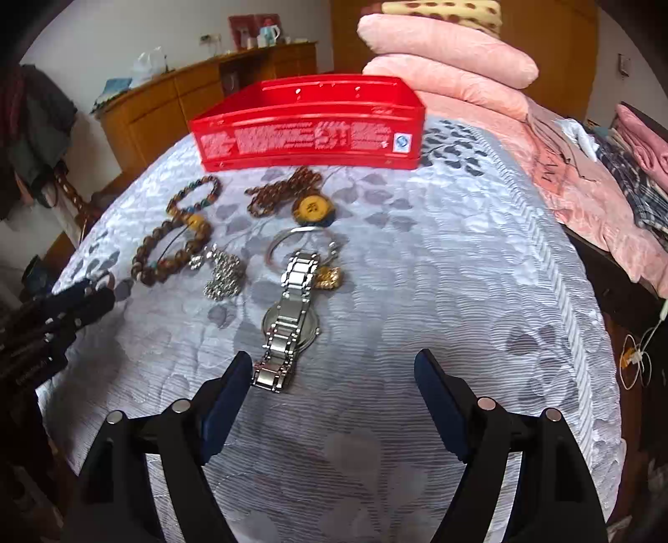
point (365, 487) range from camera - 3 inches
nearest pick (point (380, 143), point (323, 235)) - point (323, 235)
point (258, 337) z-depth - 5 inches
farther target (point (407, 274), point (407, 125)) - point (407, 125)
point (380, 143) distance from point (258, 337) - 8 inches
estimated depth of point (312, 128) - 8 inches
